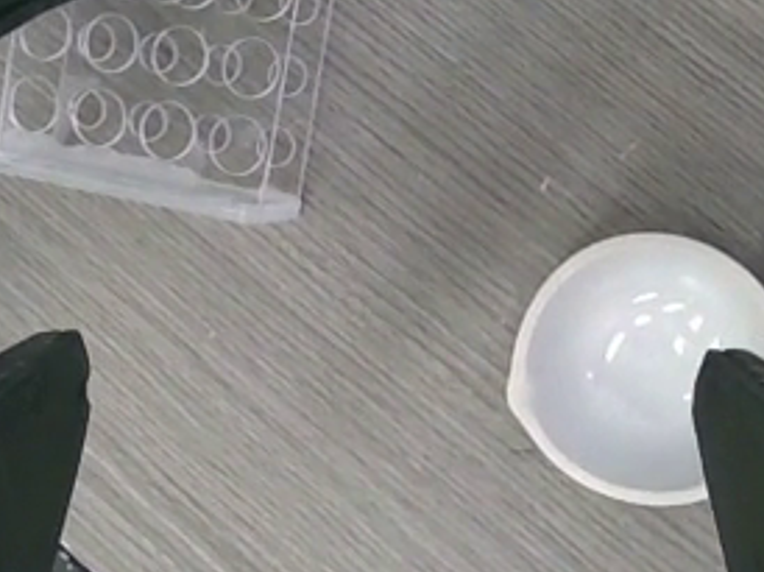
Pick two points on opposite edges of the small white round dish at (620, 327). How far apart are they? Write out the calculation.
Actual size: about 6.4 cm
Edges: (569, 472), (717, 252)
Size in the image = sqrt((717 - 569)^2 + (472 - 252)^2) = 265 px
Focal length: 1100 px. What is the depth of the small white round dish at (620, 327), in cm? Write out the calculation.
Distance = focal length * actual size / size in the image = 1100 * 6.4 / 265 = 26.6 cm
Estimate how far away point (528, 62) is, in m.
0.281
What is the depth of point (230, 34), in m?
0.299
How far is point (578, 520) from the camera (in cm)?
28.8
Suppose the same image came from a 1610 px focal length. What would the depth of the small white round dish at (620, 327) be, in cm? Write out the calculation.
Distance = focal length * actual size / size in the image = 1610 * 6.4 / 265 = 38.9 cm
